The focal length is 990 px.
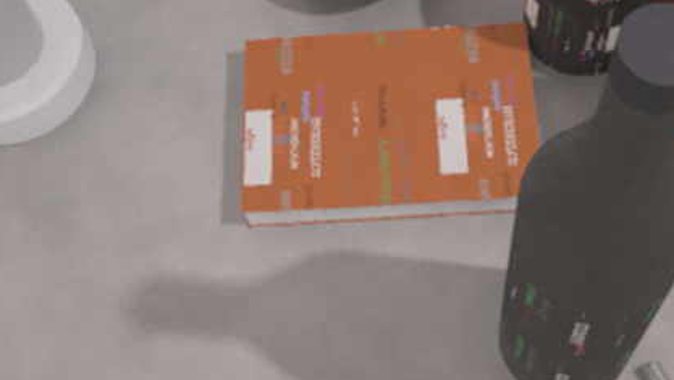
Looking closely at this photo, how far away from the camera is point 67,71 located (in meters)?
0.640

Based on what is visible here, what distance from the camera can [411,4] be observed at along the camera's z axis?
0.676m

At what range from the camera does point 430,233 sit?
60.2cm

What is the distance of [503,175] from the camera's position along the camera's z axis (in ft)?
1.934

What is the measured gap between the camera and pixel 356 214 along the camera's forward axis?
0.604m

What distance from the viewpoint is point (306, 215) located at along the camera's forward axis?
605mm

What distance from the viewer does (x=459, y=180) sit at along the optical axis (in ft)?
1.940

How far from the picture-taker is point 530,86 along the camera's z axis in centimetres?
61.4

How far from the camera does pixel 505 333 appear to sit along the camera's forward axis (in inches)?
20.74
